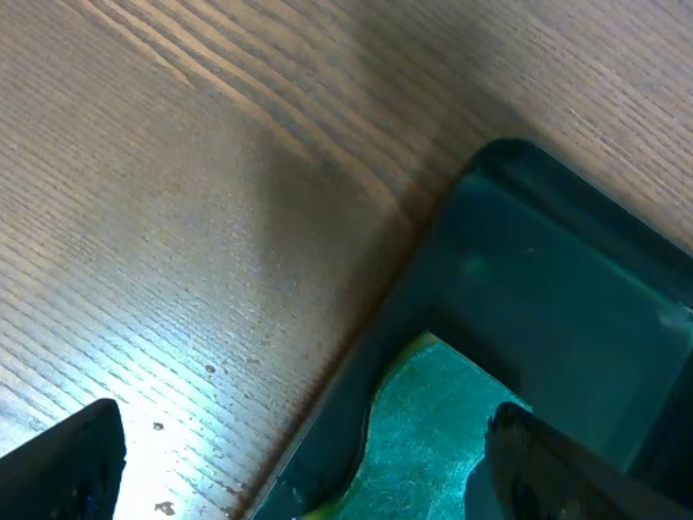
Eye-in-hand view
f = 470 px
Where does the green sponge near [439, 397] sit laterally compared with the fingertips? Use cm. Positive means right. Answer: 6.4
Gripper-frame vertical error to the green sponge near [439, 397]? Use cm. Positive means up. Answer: -8.4
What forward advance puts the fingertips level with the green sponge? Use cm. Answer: 10.1
